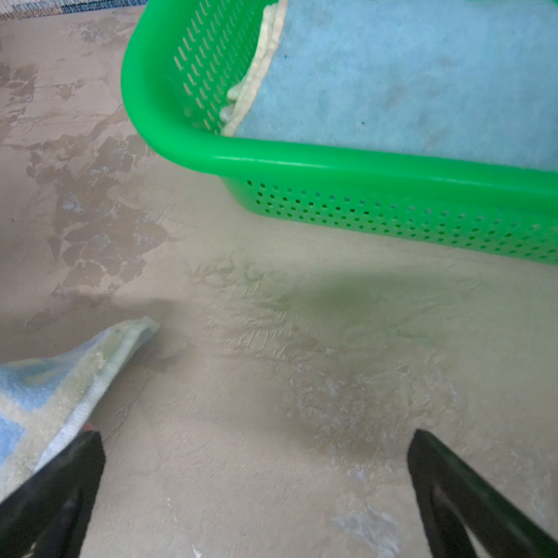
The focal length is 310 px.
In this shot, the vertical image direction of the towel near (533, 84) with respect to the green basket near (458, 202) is up.
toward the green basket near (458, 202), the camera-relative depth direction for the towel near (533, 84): closer
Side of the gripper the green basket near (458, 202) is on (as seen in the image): right
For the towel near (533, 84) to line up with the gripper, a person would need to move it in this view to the left.
